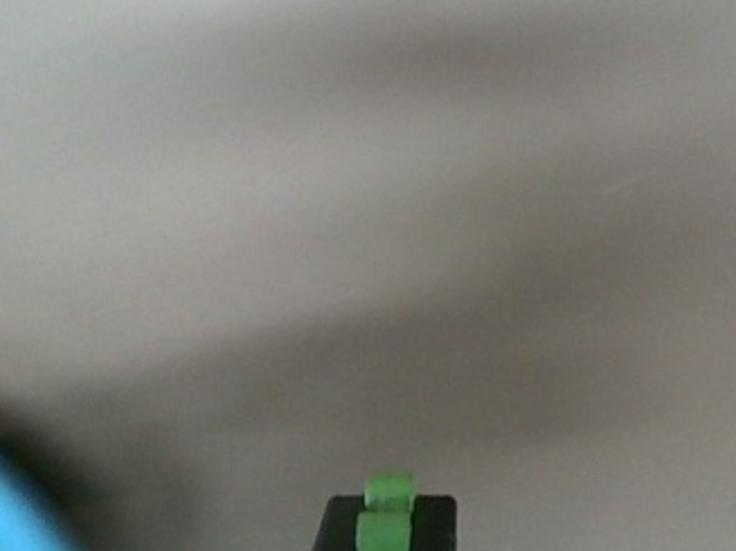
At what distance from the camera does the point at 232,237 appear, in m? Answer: 0.235 meters
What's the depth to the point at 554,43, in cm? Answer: 21.2 centimeters
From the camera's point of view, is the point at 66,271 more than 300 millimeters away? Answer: no
